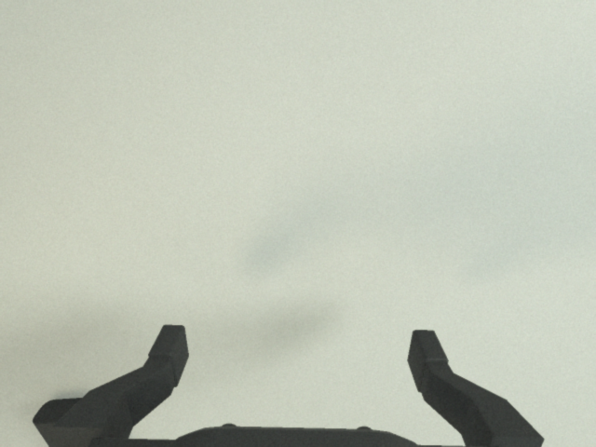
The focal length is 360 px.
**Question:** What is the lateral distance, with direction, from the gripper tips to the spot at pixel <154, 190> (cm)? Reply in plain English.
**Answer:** The side offset from the fingertips to the spot at pixel <154, 190> works out to 6.1 cm to the left.

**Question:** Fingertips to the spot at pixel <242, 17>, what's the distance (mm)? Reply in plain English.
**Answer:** Distance from the claw tips to the spot at pixel <242, 17> is estimated at 121 mm.

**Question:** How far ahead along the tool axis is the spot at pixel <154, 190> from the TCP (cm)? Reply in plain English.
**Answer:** The forward offset of the spot at pixel <154, 190> from the gripper's fingertips along the gripper's pointing direction is 3.1 cm.

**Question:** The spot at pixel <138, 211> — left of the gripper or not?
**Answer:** yes

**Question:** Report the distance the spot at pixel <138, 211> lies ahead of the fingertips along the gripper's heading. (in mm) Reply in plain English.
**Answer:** The approach-axis offset between the TCP and the spot at pixel <138, 211> is 32 mm.

